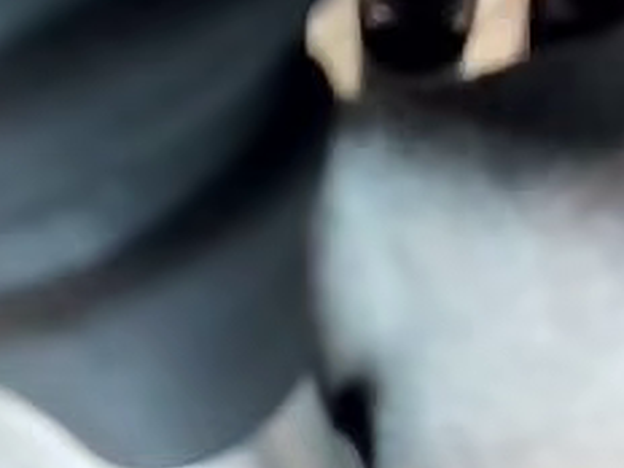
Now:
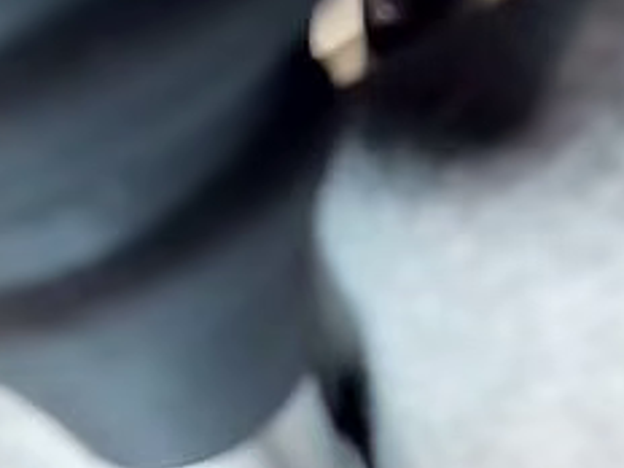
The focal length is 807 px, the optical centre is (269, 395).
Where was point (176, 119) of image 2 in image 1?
on the gripper
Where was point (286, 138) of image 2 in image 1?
on the gripper
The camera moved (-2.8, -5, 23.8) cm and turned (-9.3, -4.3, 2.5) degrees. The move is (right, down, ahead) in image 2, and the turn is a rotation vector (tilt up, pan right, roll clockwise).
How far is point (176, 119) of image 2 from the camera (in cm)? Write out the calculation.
Same point in image 1: it moves with the camera, so can't triangulate
Estimated depth ≈ 6.0 cm
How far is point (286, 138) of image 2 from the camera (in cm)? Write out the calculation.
Same point in image 1: it moves with the camera, so can't triangulate
Estimated depth ≈ 6.8 cm
